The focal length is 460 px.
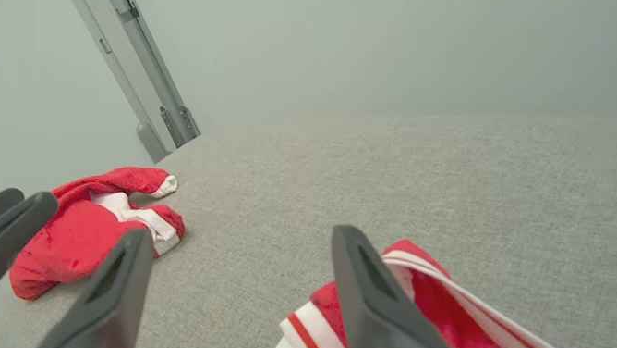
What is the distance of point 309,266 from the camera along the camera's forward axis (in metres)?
0.296

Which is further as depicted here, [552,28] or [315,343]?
[552,28]

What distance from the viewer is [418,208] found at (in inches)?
12.42

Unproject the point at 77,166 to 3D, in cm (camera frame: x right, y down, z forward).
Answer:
(-53.6, -2.1, 99.2)

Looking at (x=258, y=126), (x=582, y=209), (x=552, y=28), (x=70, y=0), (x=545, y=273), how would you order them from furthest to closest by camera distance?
(x=70, y=0), (x=552, y=28), (x=258, y=126), (x=582, y=209), (x=545, y=273)

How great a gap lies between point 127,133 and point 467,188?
3.111ft

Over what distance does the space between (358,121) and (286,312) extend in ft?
0.846

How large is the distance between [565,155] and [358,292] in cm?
29.0

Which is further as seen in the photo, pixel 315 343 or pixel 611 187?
pixel 611 187

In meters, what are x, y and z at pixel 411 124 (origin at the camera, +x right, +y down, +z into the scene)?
(0.092, -0.044, 0.443)

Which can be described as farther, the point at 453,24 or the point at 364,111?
the point at 364,111

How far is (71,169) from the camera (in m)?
0.979

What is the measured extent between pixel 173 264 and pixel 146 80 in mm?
895

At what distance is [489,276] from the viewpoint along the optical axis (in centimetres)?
25.3

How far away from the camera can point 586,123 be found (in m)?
0.366

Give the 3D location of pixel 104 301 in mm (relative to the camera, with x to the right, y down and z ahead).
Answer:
(-37, 23, 78)

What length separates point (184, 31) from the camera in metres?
1.008

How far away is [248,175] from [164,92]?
817mm

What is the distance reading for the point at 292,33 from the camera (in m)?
0.846

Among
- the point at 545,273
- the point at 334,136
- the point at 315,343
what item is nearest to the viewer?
the point at 315,343

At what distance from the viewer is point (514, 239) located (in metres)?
0.271

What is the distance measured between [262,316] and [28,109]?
2.881 ft

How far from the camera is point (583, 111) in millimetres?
656
